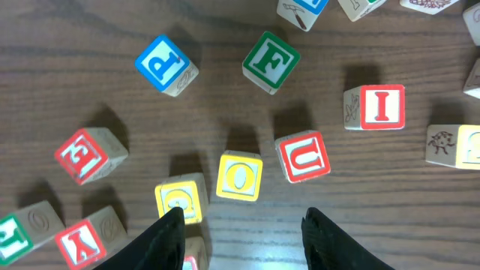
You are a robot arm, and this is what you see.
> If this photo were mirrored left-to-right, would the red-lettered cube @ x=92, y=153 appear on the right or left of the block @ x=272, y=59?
right
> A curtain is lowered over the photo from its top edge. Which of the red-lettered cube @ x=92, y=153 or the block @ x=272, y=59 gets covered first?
the block
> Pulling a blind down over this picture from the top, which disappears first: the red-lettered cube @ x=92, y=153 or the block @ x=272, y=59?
the block
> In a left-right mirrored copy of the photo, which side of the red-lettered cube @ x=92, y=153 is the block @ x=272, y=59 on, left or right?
left
